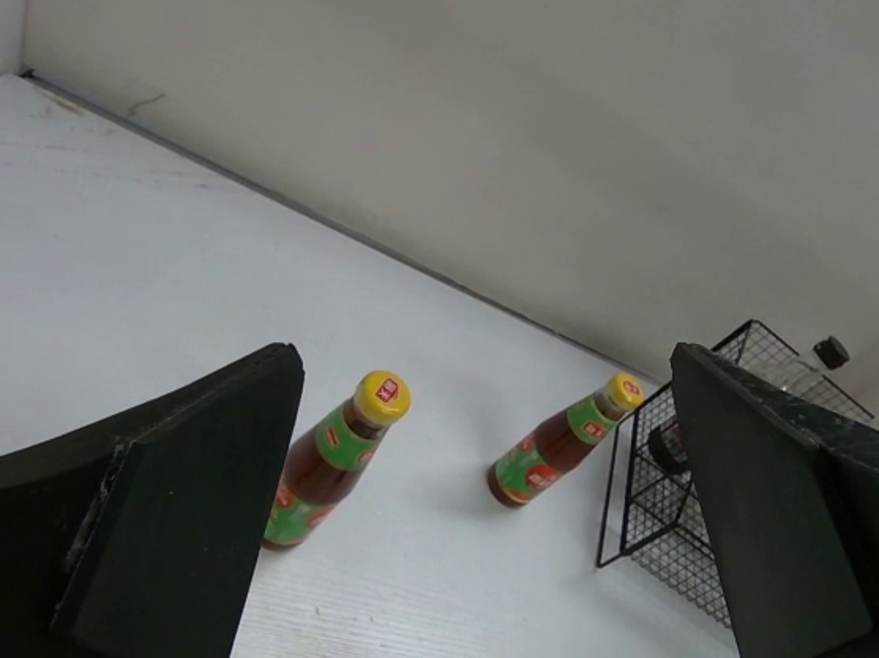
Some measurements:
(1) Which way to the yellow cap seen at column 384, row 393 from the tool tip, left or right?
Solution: Left.
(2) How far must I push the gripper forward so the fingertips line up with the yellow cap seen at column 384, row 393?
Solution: About 10 cm.
